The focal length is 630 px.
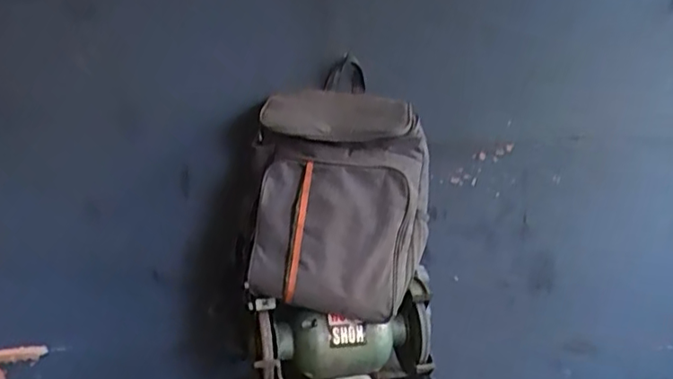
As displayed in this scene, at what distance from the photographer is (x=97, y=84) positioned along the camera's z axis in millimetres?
1171

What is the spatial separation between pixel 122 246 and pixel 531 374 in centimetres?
82.1

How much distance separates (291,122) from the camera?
102.6 centimetres

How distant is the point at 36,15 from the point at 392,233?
741mm

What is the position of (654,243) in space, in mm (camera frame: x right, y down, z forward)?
(642, 110, 1269)

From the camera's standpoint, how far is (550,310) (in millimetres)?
1228

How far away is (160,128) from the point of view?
1.178 m

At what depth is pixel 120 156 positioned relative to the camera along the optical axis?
119.6cm

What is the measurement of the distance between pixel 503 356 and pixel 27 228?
37.14 inches

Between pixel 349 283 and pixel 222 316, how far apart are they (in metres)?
0.241

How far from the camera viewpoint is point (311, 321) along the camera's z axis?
1008 millimetres

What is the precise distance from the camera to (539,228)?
3.936 ft

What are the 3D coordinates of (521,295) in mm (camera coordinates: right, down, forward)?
(362, 208, 1228)

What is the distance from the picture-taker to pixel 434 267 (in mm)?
1213

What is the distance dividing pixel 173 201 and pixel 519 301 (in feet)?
2.259

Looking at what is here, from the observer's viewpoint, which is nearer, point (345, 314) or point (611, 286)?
point (345, 314)

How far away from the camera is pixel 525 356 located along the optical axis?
3.969 feet

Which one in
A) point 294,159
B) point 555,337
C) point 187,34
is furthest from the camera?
point 555,337

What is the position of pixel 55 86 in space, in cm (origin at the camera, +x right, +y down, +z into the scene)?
(-52.2, -19.1, 116.8)

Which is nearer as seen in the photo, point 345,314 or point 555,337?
point 345,314

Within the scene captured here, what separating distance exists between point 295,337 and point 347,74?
1.518 feet

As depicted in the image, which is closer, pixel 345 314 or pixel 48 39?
pixel 345 314

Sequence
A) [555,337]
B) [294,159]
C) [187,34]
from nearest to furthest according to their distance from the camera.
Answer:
[294,159]
[187,34]
[555,337]
